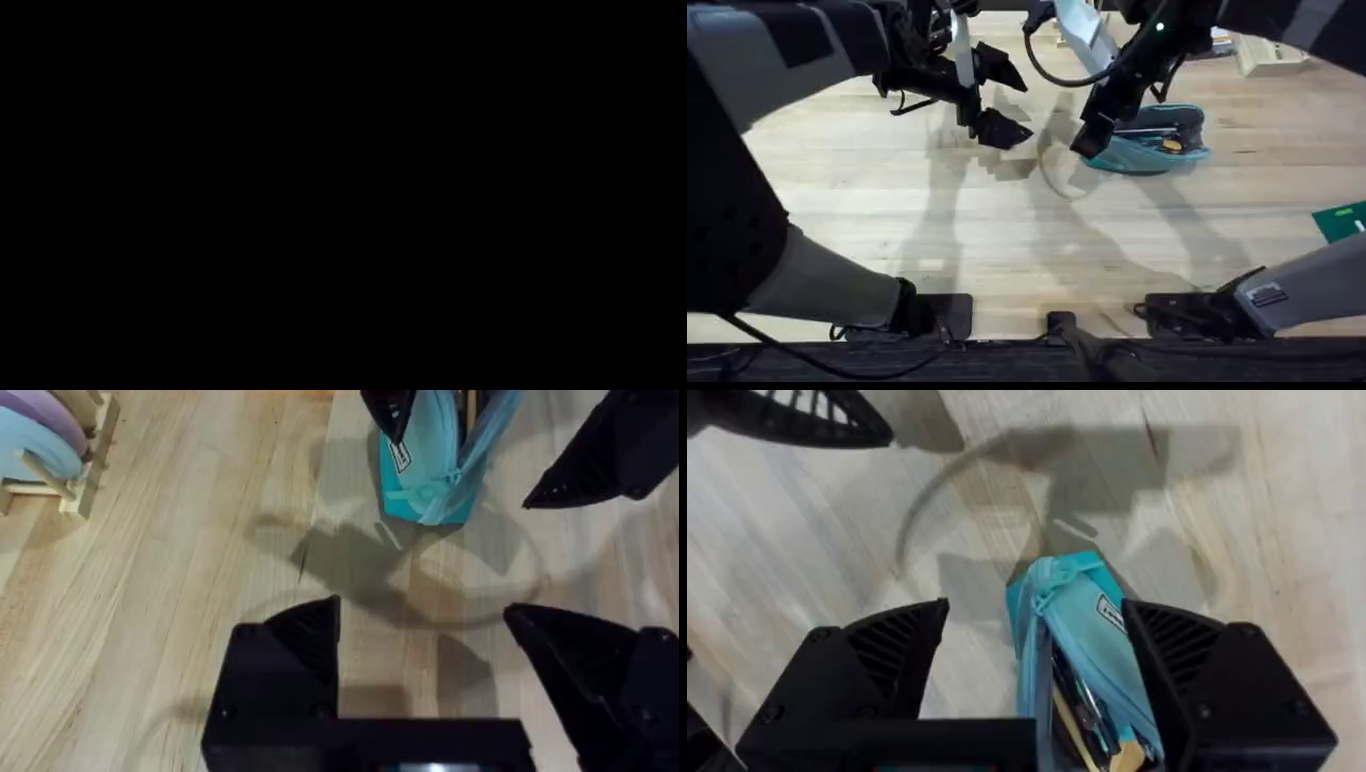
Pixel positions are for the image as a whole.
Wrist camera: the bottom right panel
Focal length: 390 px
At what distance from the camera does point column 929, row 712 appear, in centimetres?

It's roughly 34.5 centimetres from the lens.

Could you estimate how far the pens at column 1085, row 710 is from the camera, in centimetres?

About 29.3 centimetres from the camera.

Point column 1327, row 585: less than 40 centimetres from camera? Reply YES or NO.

YES

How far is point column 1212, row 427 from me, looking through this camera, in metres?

Depth: 0.255 metres.

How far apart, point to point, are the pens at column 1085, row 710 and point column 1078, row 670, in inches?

Straight line: 3.7 inches.

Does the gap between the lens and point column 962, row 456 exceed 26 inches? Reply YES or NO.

NO

